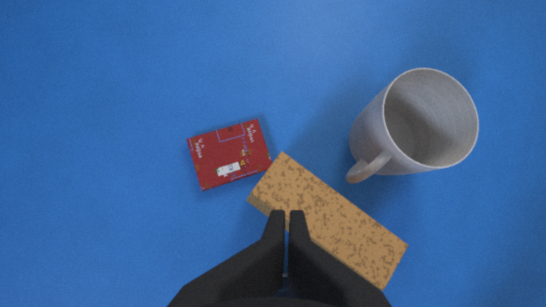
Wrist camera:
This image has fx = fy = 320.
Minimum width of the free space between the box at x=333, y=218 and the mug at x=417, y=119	1.5 in
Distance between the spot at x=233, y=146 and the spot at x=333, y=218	7.0 in
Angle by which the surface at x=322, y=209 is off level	0 deg
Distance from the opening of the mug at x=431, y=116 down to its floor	4.2 in
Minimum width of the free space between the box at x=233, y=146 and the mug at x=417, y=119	3.2 in
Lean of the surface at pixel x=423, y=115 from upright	4 deg
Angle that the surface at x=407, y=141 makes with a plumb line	90 deg
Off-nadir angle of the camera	12 deg
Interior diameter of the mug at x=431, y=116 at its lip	3.8 in
